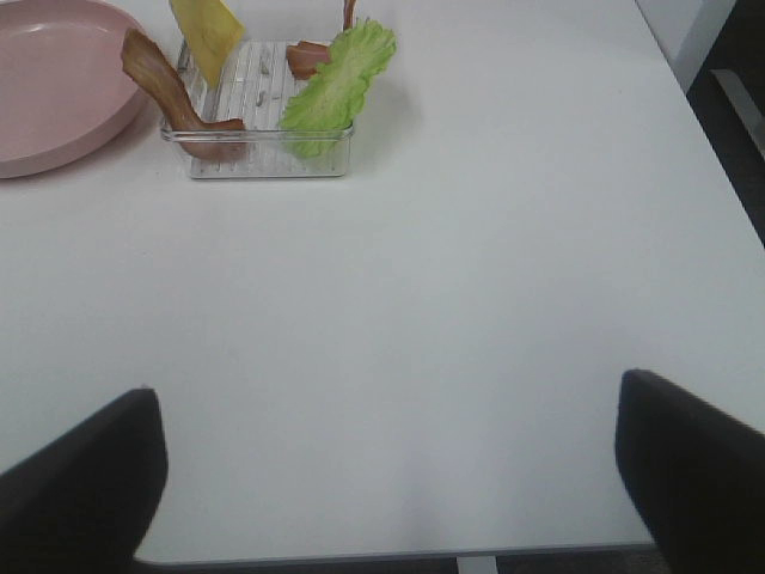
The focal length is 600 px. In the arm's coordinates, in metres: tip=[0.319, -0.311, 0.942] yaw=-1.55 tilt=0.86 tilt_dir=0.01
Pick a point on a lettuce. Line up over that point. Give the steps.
Lettuce: pixel (336, 84)
Where the gripper would land: (365, 526)
Offset right in the picture ≈ -0.024 m
Offset up in the picture ≈ 0.298 m
Picture right, in the arm's axes = (cos(yaw), sin(yaw)) = (cos(-1.55), sin(-1.55)) = (0.021, -1.000)
Picture up, in the arm's axes = (-sin(yaw), cos(yaw)) = (1.000, 0.021)
Move = offset right · picture right + offset up · picture up = -0.024 · (0.021, -1.000) + 0.298 · (1.000, 0.021) = (0.297, 0.030) m
Target = tip + move = (0.319, -0.311) + (0.297, 0.030) = (0.616, -0.281) m
Distance to move = √(0.297² + 0.030²) = 0.299 m
Lined up before the move (within 0.02 m)? 0.299 ≥ 0.02, so no
